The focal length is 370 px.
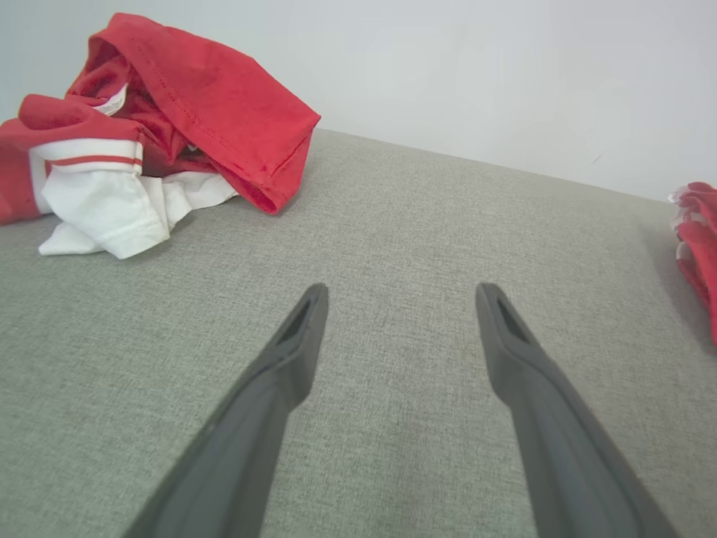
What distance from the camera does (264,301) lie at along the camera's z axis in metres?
0.219

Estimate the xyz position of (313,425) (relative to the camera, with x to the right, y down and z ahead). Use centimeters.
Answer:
(-2.1, 7.4, 17.0)

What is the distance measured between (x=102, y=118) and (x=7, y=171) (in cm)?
8.9

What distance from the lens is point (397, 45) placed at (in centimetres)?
55.9

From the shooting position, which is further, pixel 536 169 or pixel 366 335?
pixel 536 169

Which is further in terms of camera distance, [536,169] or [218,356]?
[536,169]

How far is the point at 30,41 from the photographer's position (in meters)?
0.670

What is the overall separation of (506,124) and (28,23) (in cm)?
84.2

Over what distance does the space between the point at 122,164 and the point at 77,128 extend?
3.0 cm

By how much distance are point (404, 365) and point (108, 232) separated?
19.0 cm

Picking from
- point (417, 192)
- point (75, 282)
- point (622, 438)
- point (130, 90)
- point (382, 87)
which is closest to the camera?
point (622, 438)

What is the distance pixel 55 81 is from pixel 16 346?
74.0cm

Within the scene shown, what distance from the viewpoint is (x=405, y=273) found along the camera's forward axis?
0.790 feet

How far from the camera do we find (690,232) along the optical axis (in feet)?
0.800

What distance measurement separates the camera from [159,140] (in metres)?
0.263

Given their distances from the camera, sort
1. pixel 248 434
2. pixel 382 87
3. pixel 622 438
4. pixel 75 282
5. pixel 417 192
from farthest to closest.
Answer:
1. pixel 382 87
2. pixel 417 192
3. pixel 75 282
4. pixel 622 438
5. pixel 248 434

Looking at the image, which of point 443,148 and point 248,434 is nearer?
point 248,434

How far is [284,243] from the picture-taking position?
258 mm

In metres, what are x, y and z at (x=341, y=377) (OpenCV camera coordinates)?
(-0.008, 0.056, 0.186)

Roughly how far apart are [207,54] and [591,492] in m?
0.326

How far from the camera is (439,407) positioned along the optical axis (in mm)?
176

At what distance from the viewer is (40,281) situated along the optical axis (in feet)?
0.742

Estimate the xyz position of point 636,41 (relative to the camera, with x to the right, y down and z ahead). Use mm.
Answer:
(406, -336, 478)
